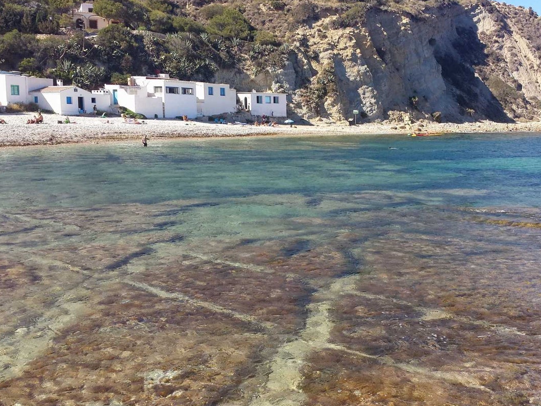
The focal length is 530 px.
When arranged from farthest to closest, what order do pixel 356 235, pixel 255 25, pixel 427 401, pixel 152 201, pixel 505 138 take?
pixel 255 25, pixel 505 138, pixel 152 201, pixel 356 235, pixel 427 401

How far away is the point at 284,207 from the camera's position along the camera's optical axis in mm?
14891

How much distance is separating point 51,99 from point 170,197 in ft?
108

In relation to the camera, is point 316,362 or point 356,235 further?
point 356,235

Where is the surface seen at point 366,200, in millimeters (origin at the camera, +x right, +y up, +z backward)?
(2941, 62, -16333)

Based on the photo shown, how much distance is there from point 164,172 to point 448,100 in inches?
2375

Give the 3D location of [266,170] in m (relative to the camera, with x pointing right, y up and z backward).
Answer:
(-0.18, 1.49, -24.25)

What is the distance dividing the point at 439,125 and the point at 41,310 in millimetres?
65264

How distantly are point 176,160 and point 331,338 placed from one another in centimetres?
2270

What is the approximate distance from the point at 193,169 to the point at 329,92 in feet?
138

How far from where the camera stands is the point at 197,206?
1478cm

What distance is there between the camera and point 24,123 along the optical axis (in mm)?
37513

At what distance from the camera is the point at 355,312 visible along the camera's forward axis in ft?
22.8

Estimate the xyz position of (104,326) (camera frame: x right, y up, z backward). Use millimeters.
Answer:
(-2007, -1497, -6370)

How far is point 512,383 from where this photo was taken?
5.09 metres

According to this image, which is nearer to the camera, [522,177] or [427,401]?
[427,401]

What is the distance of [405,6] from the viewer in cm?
7707

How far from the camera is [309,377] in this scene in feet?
17.2

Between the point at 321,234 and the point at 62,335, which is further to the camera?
the point at 321,234

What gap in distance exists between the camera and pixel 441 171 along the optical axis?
25.8m

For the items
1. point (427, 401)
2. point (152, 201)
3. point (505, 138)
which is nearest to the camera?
point (427, 401)

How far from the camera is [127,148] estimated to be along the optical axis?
110 feet

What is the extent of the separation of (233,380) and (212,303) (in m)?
2.13
